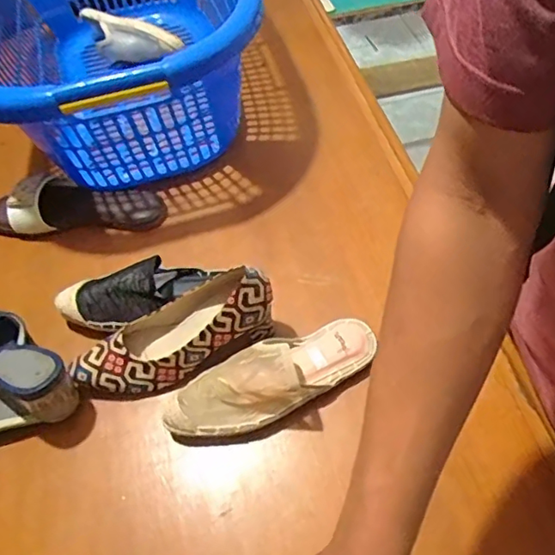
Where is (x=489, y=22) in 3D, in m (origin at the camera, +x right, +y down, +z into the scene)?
(0.102, -0.123, 0.250)

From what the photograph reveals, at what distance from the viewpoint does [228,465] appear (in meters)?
0.584

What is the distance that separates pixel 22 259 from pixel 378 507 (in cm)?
71.2

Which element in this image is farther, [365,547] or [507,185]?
[365,547]

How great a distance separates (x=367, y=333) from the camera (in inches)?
24.16

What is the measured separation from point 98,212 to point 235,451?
15.71 inches

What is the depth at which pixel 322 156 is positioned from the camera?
808mm

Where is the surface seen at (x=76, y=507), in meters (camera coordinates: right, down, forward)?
(-0.202, 0.231, 0.574)

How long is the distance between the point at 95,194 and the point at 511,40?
653 mm

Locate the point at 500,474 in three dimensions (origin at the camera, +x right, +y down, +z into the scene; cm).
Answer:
(22.3, 19.7, 53.7)

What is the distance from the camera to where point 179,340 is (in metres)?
0.602

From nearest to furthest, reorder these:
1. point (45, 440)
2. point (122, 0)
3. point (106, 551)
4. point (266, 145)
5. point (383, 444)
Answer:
point (383, 444) → point (106, 551) → point (45, 440) → point (266, 145) → point (122, 0)

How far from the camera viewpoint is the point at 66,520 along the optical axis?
1.866 feet

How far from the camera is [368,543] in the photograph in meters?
0.338

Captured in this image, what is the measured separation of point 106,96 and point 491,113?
1.511ft

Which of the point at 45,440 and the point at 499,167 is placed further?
the point at 45,440

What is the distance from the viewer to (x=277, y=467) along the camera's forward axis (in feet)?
1.888

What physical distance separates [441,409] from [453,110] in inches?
7.03

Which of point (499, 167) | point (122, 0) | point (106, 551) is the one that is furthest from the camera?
point (122, 0)

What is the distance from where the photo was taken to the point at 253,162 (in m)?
0.802

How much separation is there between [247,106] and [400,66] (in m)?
0.967

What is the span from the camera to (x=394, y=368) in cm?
33.8

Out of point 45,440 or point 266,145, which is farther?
point 266,145
